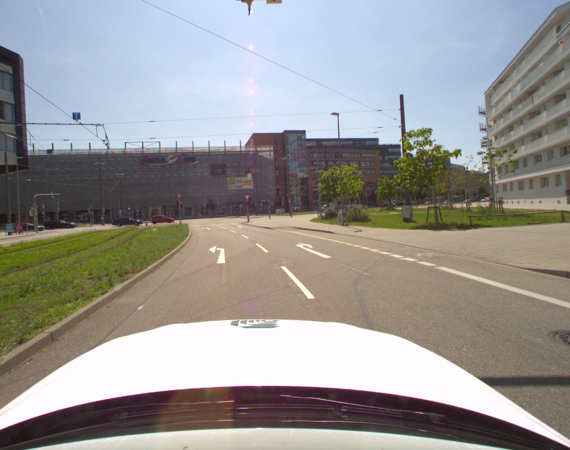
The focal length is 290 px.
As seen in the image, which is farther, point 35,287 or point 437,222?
point 437,222

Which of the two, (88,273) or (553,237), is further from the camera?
(553,237)

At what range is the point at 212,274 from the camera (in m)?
7.19

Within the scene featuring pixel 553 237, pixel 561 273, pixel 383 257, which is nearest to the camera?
pixel 561 273

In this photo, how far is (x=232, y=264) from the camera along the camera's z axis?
8403 millimetres

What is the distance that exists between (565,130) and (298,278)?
134ft

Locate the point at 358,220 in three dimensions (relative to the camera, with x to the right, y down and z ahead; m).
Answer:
(5.91, -0.39, 25.37)

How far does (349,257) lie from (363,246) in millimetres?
2608

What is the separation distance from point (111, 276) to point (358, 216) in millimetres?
22211

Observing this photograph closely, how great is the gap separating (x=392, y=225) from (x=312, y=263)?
42.7 feet

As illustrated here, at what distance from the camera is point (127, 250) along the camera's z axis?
11.2 metres

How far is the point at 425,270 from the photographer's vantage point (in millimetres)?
7273

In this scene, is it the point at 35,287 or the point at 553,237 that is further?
the point at 553,237

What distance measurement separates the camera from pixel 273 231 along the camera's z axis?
72.8 ft

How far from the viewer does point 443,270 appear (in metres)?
7.39

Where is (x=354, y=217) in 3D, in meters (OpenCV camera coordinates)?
(5.66, -0.65, 25.55)

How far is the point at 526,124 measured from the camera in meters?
42.8

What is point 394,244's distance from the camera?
485 inches

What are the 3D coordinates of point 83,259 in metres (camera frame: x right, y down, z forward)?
(-7.18, 1.23, 9.64)

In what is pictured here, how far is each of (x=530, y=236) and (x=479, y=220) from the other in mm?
8761

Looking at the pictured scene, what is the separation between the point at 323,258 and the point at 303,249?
82.3 inches

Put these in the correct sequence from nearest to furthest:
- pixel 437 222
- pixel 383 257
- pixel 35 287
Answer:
pixel 35 287 → pixel 383 257 → pixel 437 222

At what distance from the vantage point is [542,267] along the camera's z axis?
7.22m
